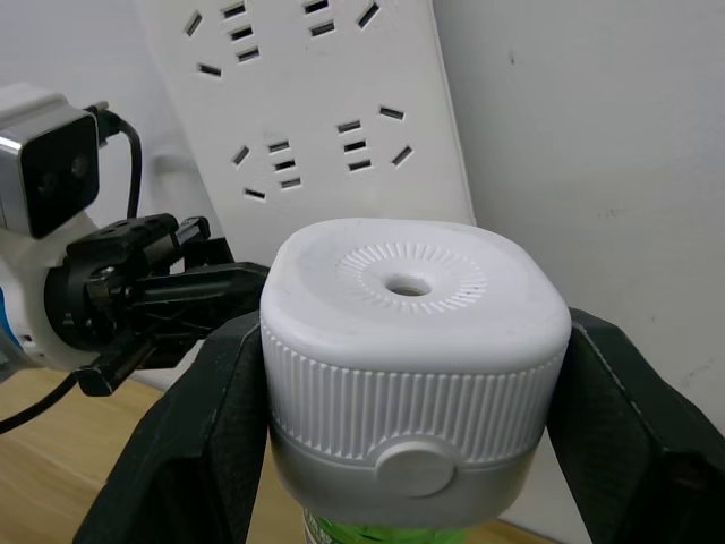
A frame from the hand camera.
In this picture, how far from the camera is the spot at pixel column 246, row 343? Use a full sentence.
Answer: In this image, the depth of the spot at pixel column 246, row 343 is roughly 0.077 m.
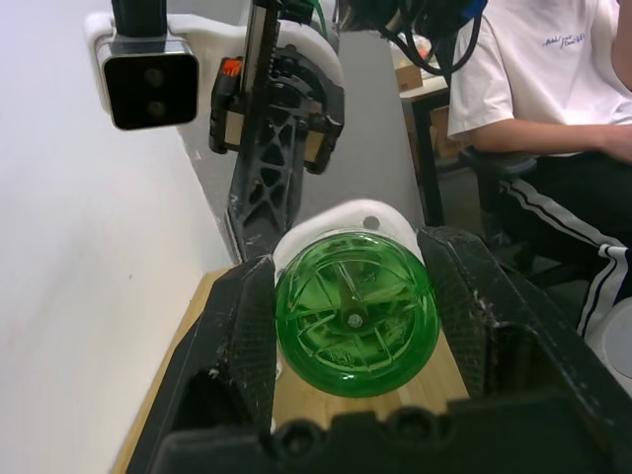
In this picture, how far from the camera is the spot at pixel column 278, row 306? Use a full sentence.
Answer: In this image, the depth of the spot at pixel column 278, row 306 is roughly 0.097 m.
